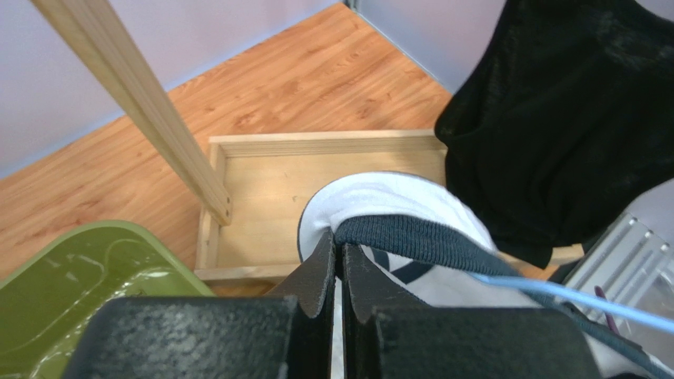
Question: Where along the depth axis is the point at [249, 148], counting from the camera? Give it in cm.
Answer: Roughly 58.6 centimetres.

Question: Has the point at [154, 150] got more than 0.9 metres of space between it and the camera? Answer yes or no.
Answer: No.

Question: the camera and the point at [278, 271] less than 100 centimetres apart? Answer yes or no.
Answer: Yes.

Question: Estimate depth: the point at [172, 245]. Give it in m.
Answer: The camera is 0.540 metres from the point at [172, 245].

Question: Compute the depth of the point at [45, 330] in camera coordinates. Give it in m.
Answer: Roughly 0.426 metres.

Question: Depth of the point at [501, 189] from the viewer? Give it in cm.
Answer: About 47.9 centimetres from the camera.

